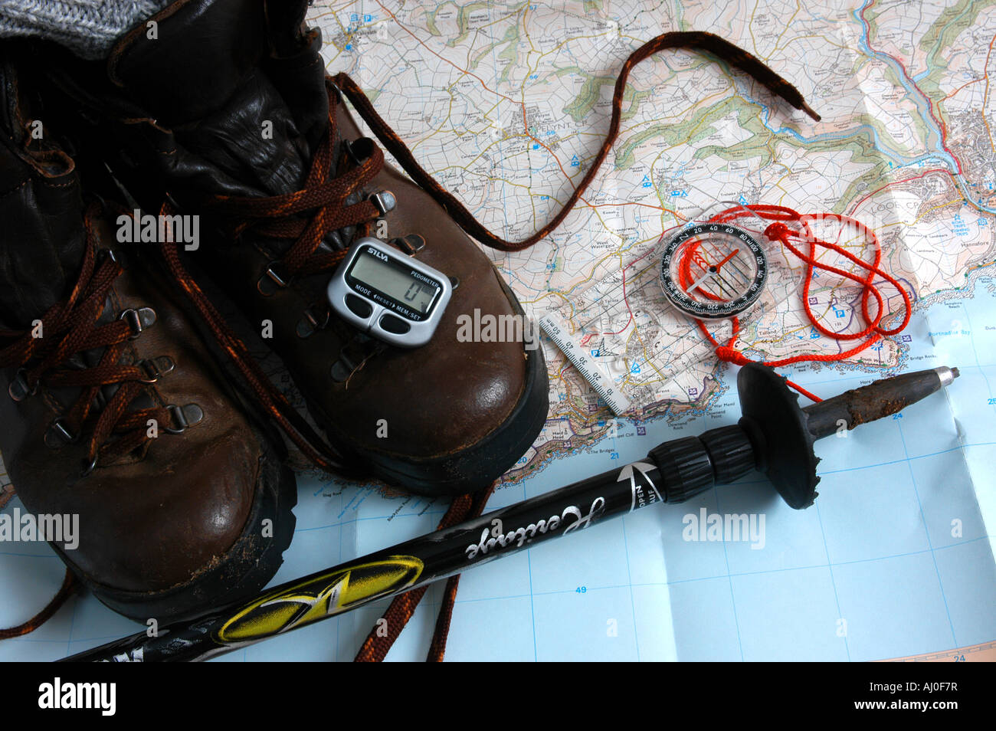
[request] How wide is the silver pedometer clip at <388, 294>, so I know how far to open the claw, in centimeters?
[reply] About 5.0 centimeters.
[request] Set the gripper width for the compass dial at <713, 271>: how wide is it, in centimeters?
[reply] About 5.0 centimeters across.
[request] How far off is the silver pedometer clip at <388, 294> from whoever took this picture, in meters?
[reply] 0.416 meters.
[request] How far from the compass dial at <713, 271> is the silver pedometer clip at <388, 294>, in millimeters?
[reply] Looks like 180 millimeters.
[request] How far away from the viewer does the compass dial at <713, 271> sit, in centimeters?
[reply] Approximately 49.9 centimeters.
